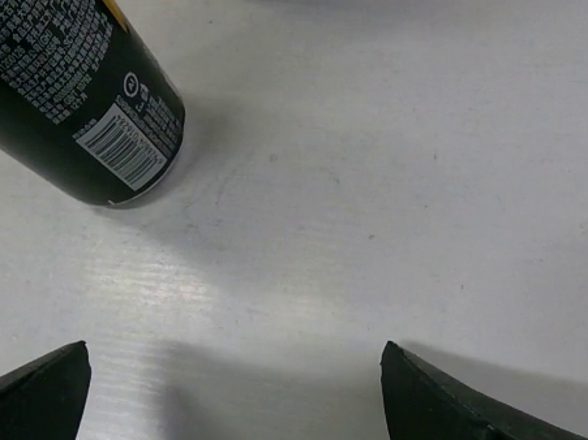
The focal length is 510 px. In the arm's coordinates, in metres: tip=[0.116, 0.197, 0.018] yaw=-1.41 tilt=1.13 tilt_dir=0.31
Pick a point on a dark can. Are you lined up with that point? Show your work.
Dark can: pixel (46, 70)
Where the gripper would land, going straight down: (251, 365)
Offset right in the image ≈ -0.034 m
Offset up in the image ≈ 0.068 m
Image right, in the arm's axes = (cos(yaw), sin(yaw)) = (cos(-1.41), sin(-1.41)) = (0.160, -0.987)
Image up, in the arm's axes = (-sin(yaw), cos(yaw)) = (0.987, 0.160)
Move = offset right × image right + offset up × image up = -0.034 × (0.160, -0.987) + 0.068 × (0.987, 0.160) = (0.062, 0.044) m
Target = tip + move = (0.116, 0.197) + (0.062, 0.044) = (0.178, 0.241) m
Distance to move = √(0.062² + 0.044²) = 0.076 m
Lined up (within 0.02 m)? 0.076 ≥ 0.02, so no
